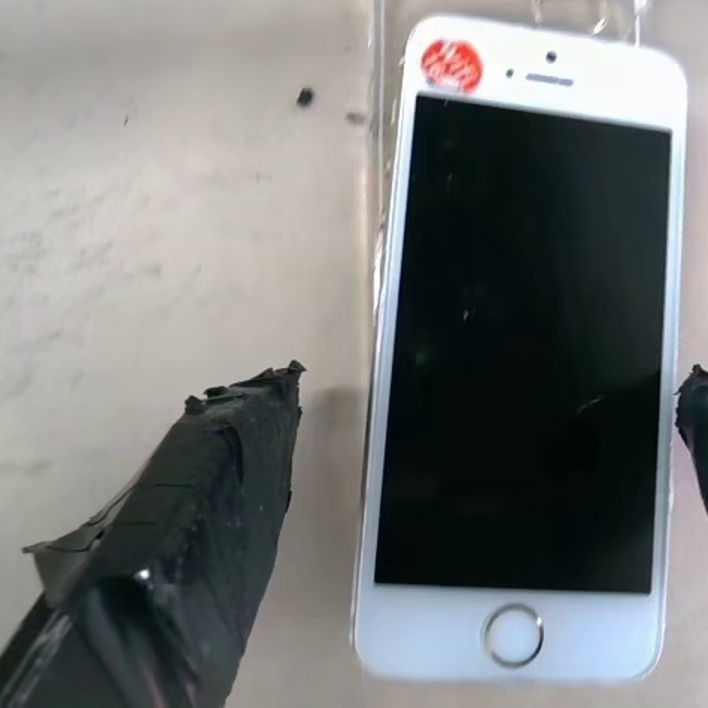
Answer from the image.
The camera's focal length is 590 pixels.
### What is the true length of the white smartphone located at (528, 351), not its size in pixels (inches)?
Roughly 4.6 in.

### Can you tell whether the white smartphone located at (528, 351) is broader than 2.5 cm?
Yes.

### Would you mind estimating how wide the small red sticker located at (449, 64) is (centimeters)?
Roughly 1.1 cm.

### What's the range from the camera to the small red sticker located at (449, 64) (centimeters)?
Roughly 10.6 cm.

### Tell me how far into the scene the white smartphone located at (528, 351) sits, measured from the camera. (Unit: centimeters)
Roughly 10.5 cm.

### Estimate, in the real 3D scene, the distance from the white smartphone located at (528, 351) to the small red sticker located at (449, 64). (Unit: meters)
Roughly 0.054 m.

